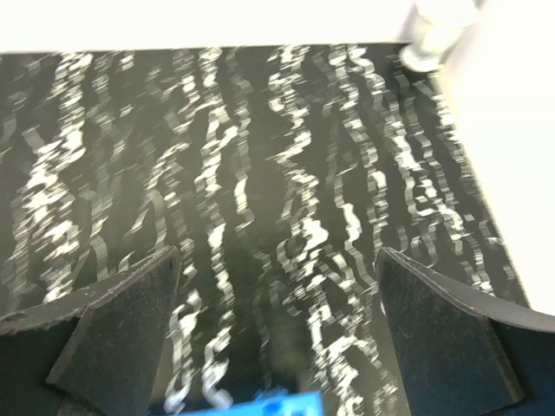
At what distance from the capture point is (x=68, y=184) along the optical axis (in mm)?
443

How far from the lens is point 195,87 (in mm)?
532

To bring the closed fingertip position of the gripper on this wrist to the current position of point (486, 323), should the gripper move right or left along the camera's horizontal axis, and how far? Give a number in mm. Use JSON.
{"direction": "right", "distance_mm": 45}

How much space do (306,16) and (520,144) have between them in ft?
1.24

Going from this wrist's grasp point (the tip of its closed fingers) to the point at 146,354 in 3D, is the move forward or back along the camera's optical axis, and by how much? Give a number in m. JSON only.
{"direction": "back", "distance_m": 0.036}

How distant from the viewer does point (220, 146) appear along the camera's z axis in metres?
0.49

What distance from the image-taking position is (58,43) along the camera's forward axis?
0.53 m

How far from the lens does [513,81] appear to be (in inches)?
18.85

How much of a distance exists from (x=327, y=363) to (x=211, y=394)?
12.9 centimetres

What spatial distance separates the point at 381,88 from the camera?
565 millimetres

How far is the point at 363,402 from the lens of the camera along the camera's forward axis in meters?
0.36

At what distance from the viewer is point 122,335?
96 millimetres

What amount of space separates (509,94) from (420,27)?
172mm

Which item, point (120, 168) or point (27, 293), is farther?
point (120, 168)

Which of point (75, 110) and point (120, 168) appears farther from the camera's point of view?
point (75, 110)

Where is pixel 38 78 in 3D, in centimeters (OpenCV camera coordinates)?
(-37.1, -20.4, 51.4)

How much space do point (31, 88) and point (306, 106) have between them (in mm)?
416

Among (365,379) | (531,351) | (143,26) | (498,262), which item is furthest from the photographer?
(143,26)

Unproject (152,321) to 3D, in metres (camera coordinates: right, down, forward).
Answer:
(-0.045, 0.038, 0.118)

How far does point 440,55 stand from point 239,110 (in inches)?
13.76

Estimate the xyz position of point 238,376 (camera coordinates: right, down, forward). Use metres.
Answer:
(-0.046, 0.177, 0.363)

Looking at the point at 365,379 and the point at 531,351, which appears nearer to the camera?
the point at 531,351

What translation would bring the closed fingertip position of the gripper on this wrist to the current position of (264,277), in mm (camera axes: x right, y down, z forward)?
(-19, 61, 262)

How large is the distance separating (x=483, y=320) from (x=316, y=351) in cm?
33.6

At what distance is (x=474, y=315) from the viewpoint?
3.02 inches

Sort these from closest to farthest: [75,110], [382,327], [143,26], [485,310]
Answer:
[485,310] < [382,327] < [75,110] < [143,26]

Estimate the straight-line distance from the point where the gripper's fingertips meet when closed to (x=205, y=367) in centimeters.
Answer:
27.3
